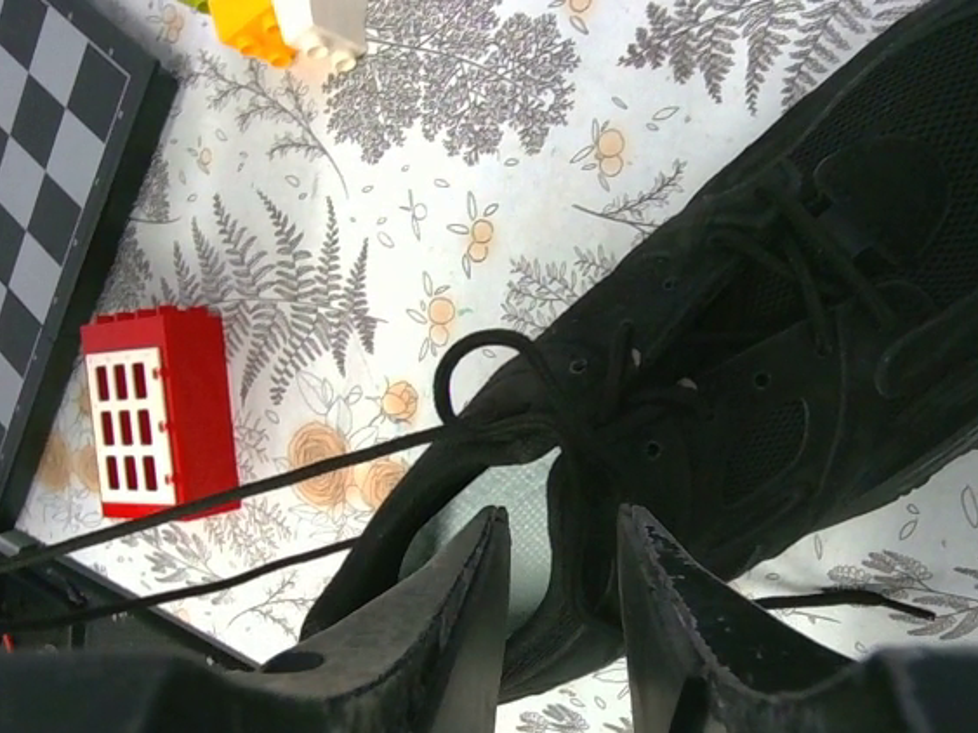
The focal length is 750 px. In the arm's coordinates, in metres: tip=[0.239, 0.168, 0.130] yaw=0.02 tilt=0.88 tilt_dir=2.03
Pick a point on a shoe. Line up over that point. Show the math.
Shoe: at (848, 313)
Going straight down, the gripper lands at: (632, 487)
Gap right in the image ~ 0.046 m
Gap up in the image ~ 0.041 m
Image right, in the arm's axes = (cos(yaw), sin(yaw)) = (cos(0.02), sin(0.02)) = (1.000, 0.020)
Image up, in the arm's axes = (-sin(yaw), cos(yaw)) = (-0.020, 1.000)
Move = gap right * image right + gap up * image up = 0.046 * (1.000, 0.020) + 0.041 * (-0.020, 1.000) = (0.045, 0.042) m
New position = tip + move = (0.239, 0.168) + (0.045, 0.042) = (0.284, 0.210) m
Distance to move = sqrt(0.045**2 + 0.042**2) = 0.062 m
Lined up before the move (within 0.02 m)? 0.062 >= 0.02, so no
